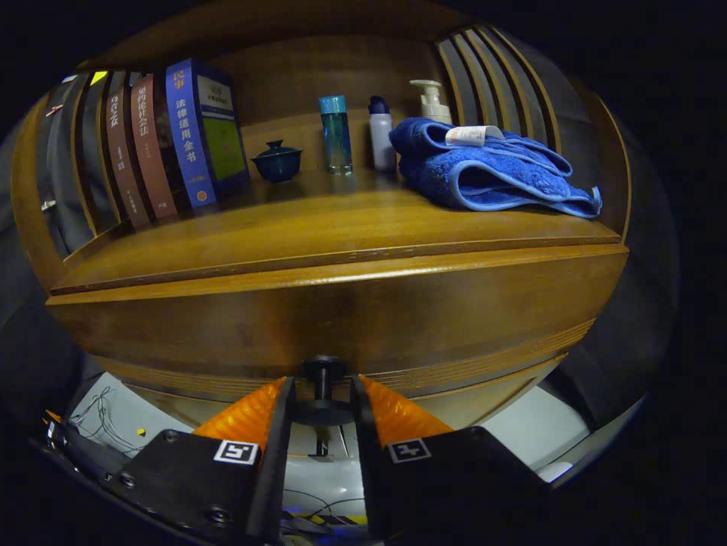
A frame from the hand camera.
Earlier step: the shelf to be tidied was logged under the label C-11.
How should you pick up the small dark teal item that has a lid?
Gently, keeping it level so the lid stays on
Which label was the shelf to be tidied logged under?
C-11
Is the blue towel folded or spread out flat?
The blue towel is loosely folded in a pile.
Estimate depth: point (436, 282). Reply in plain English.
Roughly 10.1 centimetres.
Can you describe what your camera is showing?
A wooden shelf holds upright books, a small lidded dark teal pot, some bottles and a blue towel, with your gripper's orange-tipped fingers in front of it.
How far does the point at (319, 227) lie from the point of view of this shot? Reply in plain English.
About 13.8 centimetres from the camera.
